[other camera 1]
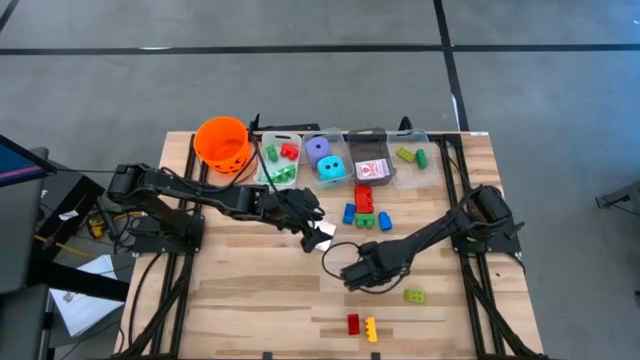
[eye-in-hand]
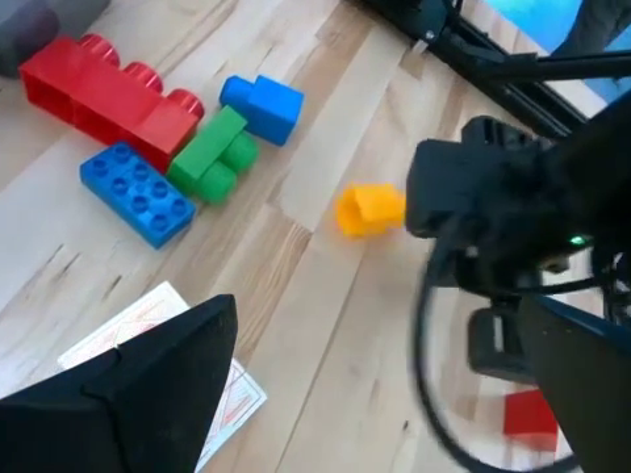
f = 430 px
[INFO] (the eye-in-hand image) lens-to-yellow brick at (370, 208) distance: 32.5 cm
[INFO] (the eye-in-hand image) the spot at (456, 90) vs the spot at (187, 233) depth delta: 18.8 cm
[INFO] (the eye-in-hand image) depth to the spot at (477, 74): 48.6 cm
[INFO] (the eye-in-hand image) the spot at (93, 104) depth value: 26.8 cm
